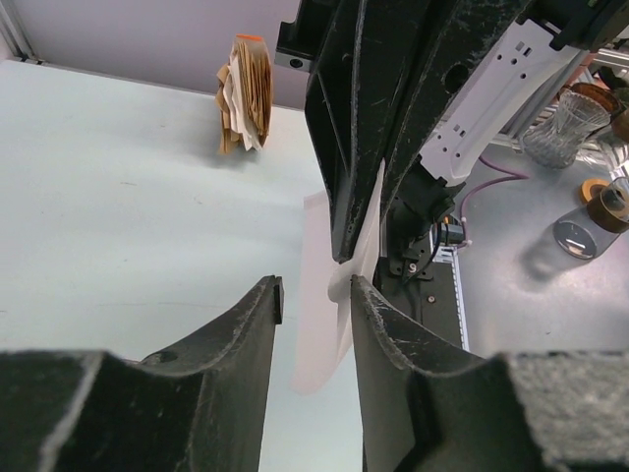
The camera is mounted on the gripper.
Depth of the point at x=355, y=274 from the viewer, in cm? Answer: About 15.1 centimetres.
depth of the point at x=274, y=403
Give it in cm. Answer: About 46.7 centimetres.
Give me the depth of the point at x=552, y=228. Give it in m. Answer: About 0.699 metres.
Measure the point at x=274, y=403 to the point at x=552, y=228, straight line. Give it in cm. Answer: About 58.0 centimetres.
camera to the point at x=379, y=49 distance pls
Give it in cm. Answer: About 12.6 centimetres.
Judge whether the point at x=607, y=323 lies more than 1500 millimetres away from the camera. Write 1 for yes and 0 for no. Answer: 0
